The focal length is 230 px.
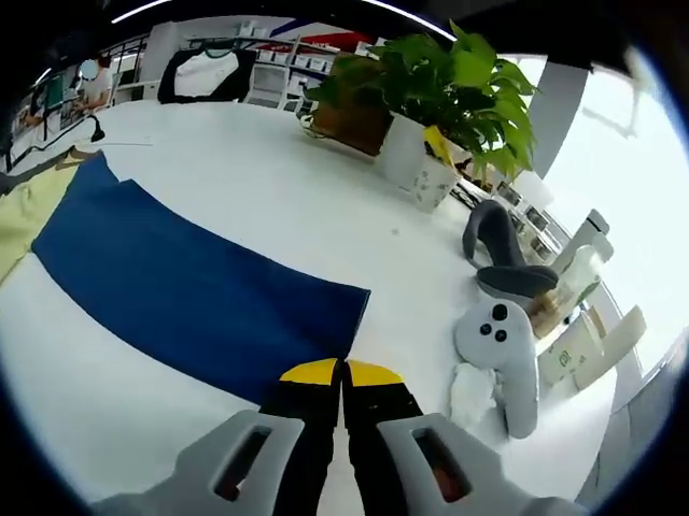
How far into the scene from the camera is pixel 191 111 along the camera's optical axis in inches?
17.80

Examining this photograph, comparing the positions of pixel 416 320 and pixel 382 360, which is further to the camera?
pixel 416 320

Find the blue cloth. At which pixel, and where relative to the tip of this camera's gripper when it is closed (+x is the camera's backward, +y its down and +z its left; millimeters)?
(184, 290), offset (10, -34, 110)

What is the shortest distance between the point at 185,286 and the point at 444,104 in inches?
15.97

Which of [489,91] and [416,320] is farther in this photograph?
[489,91]

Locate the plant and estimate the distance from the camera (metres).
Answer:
[453, 87], 0.248 metres

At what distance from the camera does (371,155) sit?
532mm

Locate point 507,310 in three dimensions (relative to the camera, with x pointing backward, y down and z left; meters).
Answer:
(-0.147, 0.044, -0.136)

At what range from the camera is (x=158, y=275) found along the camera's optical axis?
11.5cm

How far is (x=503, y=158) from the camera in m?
0.329

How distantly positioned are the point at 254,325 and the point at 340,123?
21.59 inches

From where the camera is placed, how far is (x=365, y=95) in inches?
13.71

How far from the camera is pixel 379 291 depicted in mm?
183

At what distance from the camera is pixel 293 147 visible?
15.13 inches

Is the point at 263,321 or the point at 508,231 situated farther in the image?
the point at 508,231

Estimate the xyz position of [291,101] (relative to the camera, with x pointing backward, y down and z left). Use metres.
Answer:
(-1.862, -1.575, 0.513)

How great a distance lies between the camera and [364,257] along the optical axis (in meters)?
0.209

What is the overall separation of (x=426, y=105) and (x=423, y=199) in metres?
0.167

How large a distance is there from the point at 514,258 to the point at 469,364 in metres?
0.220
